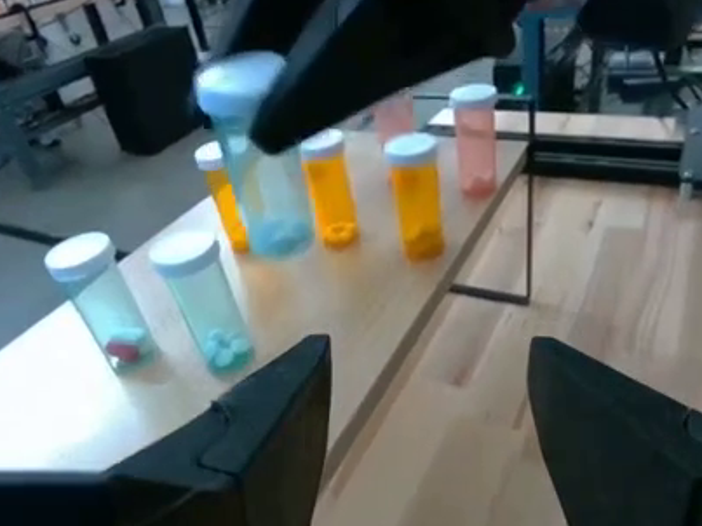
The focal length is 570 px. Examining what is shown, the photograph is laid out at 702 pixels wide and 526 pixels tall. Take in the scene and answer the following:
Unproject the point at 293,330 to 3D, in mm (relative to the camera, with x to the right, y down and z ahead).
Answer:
(-27, 32, 270)

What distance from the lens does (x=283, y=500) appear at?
7.2 centimetres

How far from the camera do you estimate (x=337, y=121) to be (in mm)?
149

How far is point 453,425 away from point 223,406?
334 millimetres

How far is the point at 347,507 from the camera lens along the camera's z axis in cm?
34.8

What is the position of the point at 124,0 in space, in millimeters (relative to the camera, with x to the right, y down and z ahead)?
(-1425, -1657, 3651)

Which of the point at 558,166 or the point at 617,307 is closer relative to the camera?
the point at 617,307

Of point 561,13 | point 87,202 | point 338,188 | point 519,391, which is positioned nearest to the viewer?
point 338,188

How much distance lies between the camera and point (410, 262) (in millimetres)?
297

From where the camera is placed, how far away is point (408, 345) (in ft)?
0.837

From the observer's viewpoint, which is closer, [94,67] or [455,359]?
[455,359]

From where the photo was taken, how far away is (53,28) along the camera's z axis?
3563mm

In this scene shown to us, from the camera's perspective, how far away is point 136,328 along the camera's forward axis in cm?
26.5

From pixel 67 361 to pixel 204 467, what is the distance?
0.254 meters

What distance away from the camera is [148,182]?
301.2 centimetres

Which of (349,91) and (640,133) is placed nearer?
(349,91)

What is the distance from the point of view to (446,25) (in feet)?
0.511

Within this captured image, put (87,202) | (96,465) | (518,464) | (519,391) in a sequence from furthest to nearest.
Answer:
(87,202) → (519,391) → (518,464) → (96,465)

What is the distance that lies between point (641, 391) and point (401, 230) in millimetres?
223

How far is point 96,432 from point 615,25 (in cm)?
24.1

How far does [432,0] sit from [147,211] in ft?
9.036

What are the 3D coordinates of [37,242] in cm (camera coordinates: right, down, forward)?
(-142.4, -9.1, 265.7)

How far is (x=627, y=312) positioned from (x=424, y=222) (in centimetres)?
24.3
